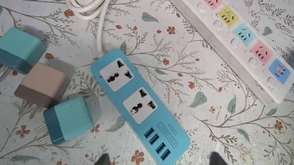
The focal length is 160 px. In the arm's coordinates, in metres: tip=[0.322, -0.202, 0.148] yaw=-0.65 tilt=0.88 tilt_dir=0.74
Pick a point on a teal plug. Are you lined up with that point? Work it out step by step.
Teal plug: pixel (16, 52)
Where the gripper would land if it went straight down: (136, 151)
Error right in the picture ≈ -0.157 m
Error up in the picture ≈ 0.108 m
Picture right, in the arm's axes = (cos(yaw), sin(yaw)) = (cos(-0.65), sin(-0.65)) = (0.796, -0.605)
Picture up, in the arm's axes = (-sin(yaw), cos(yaw)) = (0.605, 0.796)
Move = error right × picture right + error up × picture up = -0.157 × (0.796, -0.605) + 0.108 × (0.605, 0.796) = (-0.060, 0.181) m
Target = tip + move = (0.322, -0.202) + (-0.060, 0.181) = (0.262, -0.021) m
Length of the move = √((-0.060)² + 0.181²) = 0.191 m
Lined up (within 0.02 m)? 0.191 ≥ 0.02, so no
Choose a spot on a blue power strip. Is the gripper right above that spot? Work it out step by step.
Blue power strip: pixel (138, 101)
Where the gripper would land if it went straight down: (136, 151)
Error right in the picture ≈ -0.003 m
Error up in the picture ≈ 0.057 m
Picture right, in the arm's axes = (cos(yaw), sin(yaw)) = (cos(-0.65), sin(-0.65)) = (0.796, -0.605)
Picture up, in the arm's axes = (-sin(yaw), cos(yaw)) = (0.605, 0.796)
Move = error right × picture right + error up × picture up = -0.003 × (0.796, -0.605) + 0.057 × (0.605, 0.796) = (0.032, 0.047) m
Target = tip + move = (0.322, -0.202) + (0.032, 0.047) = (0.354, -0.155) m
Length of the move = √(0.032² + 0.047²) = 0.057 m
Lined up (within 0.02 m)? 0.057 ≥ 0.02, so no
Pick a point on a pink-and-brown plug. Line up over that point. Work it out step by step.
Pink-and-brown plug: pixel (43, 86)
Where the gripper would land if it went straight down: (136, 151)
Error right in the picture ≈ -0.118 m
Error up in the picture ≈ 0.070 m
Picture right, in the arm's axes = (cos(yaw), sin(yaw)) = (cos(-0.65), sin(-0.65)) = (0.796, -0.605)
Picture up, in the arm's axes = (-sin(yaw), cos(yaw)) = (0.605, 0.796)
Move = error right × picture right + error up × picture up = -0.118 × (0.796, -0.605) + 0.070 × (0.605, 0.796) = (-0.052, 0.127) m
Target = tip + move = (0.322, -0.202) + (-0.052, 0.127) = (0.270, -0.075) m
Length of the move = √((-0.052)² + 0.127²) = 0.137 m
Lined up before moving (within 0.02 m)? 0.137 ≥ 0.02, so no
